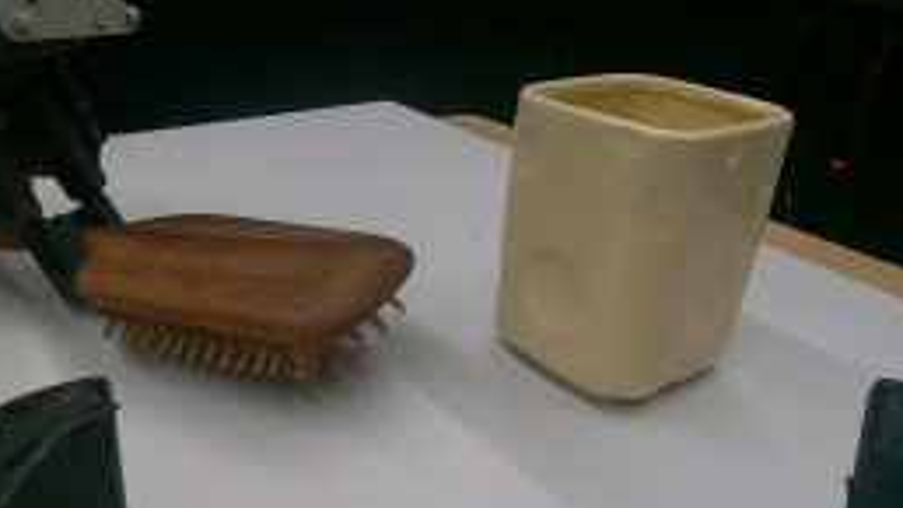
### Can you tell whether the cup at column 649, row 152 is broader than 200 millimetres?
no

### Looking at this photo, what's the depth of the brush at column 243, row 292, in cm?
It's about 27.2 centimetres away.

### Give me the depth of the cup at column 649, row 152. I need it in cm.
I'd estimate 24.5 centimetres.

